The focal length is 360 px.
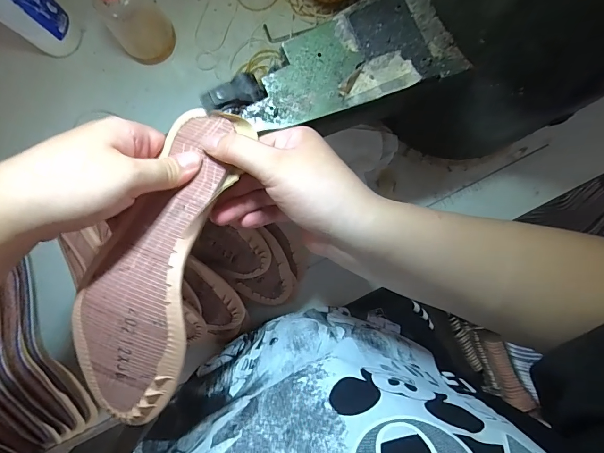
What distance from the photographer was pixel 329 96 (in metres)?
0.270

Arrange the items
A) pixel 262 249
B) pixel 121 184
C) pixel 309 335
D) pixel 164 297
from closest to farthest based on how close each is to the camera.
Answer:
pixel 121 184
pixel 164 297
pixel 309 335
pixel 262 249

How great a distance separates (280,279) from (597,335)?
28.6cm

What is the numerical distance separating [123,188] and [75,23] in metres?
0.373

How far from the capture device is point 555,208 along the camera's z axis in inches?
36.91

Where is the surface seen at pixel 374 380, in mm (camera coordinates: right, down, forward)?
(45, 96, 225)

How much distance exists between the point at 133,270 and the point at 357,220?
149 millimetres

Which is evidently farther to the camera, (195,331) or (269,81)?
(195,331)

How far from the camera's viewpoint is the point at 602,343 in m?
0.209

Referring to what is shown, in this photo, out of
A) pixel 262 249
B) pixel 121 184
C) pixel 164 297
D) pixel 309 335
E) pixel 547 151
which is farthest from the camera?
pixel 547 151

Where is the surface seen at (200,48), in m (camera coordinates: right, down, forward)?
(-0.127, -0.224, 0.454)

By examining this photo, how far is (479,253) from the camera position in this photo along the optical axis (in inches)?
8.99

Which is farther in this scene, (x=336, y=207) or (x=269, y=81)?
(x=269, y=81)

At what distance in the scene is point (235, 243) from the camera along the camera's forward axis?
39.4cm

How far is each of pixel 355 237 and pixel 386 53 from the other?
0.479ft

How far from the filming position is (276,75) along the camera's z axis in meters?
0.271

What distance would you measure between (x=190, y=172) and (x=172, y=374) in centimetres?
13.8

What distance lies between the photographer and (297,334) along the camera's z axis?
1.167ft

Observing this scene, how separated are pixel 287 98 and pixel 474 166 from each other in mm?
286

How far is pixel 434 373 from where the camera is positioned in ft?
1.032

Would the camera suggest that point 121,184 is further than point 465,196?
No

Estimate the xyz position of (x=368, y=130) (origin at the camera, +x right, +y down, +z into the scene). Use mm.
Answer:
(81, -116, 435)

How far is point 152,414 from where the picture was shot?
0.826 ft
